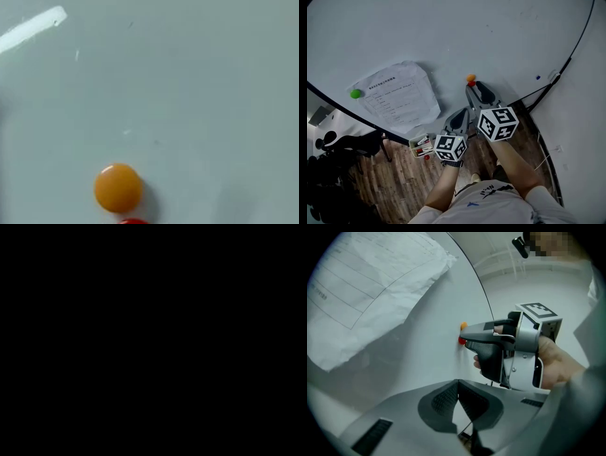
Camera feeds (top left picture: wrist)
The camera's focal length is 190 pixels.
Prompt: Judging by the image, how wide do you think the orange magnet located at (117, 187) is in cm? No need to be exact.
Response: I'd put it at 3 cm.

